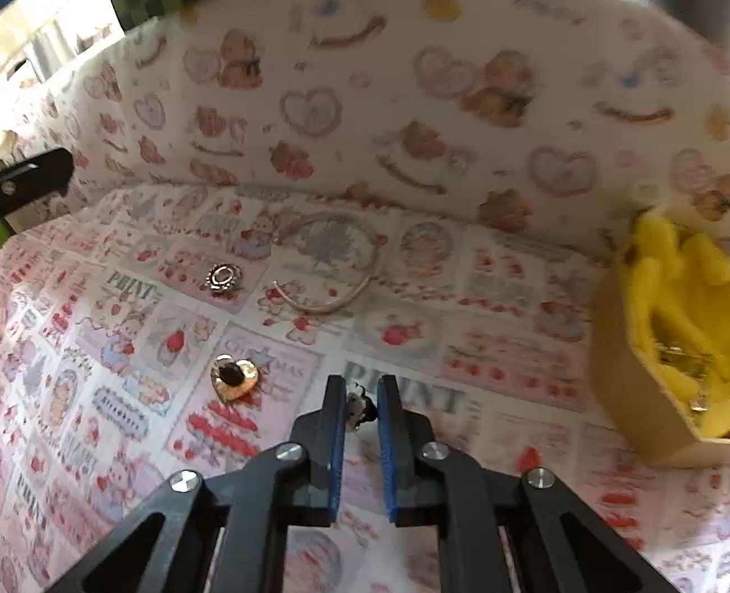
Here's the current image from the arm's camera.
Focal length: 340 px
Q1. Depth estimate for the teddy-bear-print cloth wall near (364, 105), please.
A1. Roughly 149 millimeters.

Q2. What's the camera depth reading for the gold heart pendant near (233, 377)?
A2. Roughly 144 millimeters.

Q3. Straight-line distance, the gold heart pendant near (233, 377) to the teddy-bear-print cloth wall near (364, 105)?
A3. Roughly 143 millimeters.

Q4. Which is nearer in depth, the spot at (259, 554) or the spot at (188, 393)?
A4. The spot at (259, 554).

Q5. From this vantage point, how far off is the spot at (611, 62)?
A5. Roughly 84 millimeters.

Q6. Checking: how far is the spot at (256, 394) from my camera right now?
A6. Roughly 142 millimeters.

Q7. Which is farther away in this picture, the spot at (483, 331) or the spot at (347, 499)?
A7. The spot at (483, 331).

